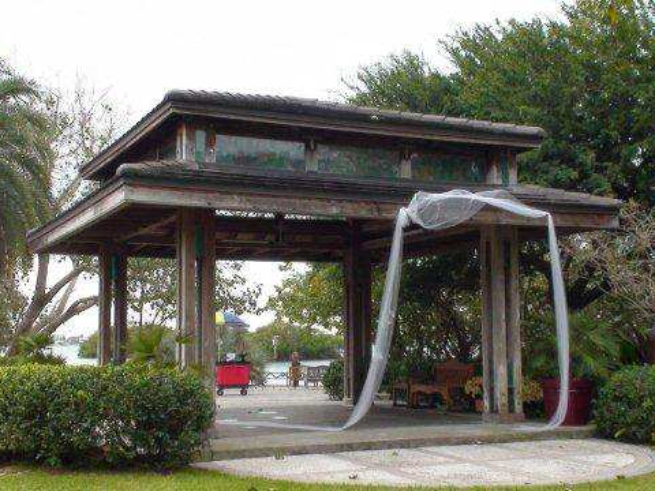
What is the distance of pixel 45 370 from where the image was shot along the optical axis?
343 inches

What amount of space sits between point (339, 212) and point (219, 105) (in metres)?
2.06

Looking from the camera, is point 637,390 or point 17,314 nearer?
point 637,390

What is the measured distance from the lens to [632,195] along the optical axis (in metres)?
16.5

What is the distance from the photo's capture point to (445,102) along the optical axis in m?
19.2

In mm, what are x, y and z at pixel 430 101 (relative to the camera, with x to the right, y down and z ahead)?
(2430, -3395, 19583)

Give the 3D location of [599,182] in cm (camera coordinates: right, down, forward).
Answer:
(522, -122, 1589)

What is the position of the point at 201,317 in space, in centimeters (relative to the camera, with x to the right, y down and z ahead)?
(-157, 89, 1037)

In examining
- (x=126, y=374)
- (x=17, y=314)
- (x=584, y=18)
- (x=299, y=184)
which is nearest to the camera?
(x=126, y=374)

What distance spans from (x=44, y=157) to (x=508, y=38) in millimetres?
10625

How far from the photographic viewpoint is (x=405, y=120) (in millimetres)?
12035

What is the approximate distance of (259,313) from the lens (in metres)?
30.1

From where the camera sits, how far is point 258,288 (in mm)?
29874

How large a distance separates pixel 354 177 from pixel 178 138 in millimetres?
2485

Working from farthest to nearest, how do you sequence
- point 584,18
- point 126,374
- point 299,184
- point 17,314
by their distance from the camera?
point 17,314, point 584,18, point 299,184, point 126,374

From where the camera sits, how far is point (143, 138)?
1194 centimetres

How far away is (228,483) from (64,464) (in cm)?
202

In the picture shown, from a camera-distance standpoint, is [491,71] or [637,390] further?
[491,71]

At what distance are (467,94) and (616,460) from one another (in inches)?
405

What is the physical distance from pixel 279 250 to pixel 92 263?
406 inches

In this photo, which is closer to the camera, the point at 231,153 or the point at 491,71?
the point at 231,153

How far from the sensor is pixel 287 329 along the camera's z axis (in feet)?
181

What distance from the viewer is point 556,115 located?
55.8ft
